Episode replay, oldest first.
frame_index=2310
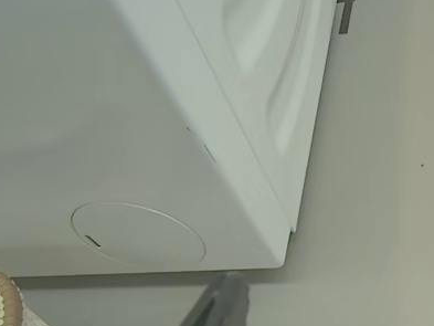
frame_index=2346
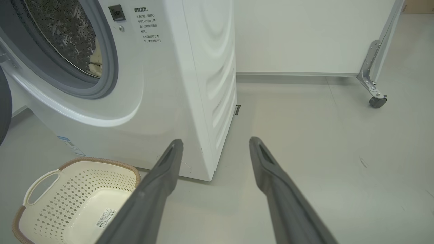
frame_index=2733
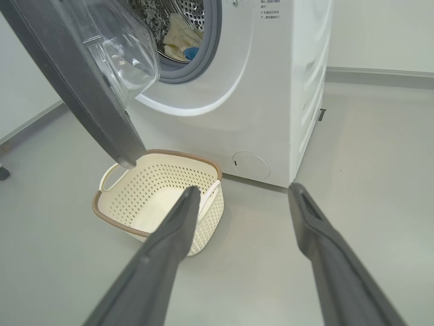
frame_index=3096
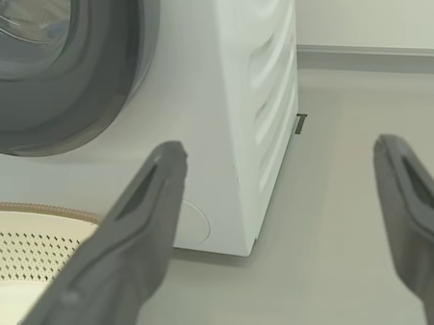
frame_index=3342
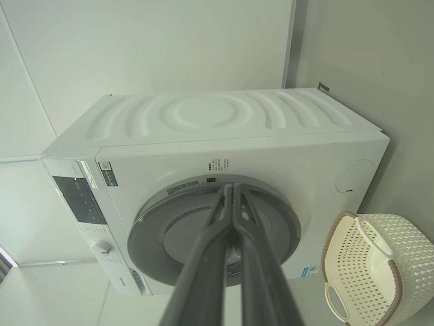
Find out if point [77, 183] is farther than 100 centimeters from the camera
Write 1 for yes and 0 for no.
0
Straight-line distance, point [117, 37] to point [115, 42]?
2.2 centimeters.
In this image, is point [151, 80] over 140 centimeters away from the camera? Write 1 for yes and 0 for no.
0
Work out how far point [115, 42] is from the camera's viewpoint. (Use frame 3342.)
81.8 centimeters.
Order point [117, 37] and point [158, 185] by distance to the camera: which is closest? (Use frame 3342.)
Point [158, 185].
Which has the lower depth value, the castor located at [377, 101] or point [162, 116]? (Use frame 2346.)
Point [162, 116].
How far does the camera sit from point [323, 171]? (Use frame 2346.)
52.5 centimeters.
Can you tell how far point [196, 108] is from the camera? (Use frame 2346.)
34.0 centimeters.
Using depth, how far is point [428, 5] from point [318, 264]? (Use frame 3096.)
70.0 centimeters.
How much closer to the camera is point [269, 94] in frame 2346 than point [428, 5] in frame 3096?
15.3 centimeters.
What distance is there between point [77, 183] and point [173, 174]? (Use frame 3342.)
18.3 centimeters.
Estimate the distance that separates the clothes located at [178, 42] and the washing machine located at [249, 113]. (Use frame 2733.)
32.7 centimeters.
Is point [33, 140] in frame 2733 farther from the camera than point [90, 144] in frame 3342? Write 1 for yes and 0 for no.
1
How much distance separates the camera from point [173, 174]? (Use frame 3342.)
43.3 centimeters.
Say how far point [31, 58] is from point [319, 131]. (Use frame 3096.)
60.1 centimeters.
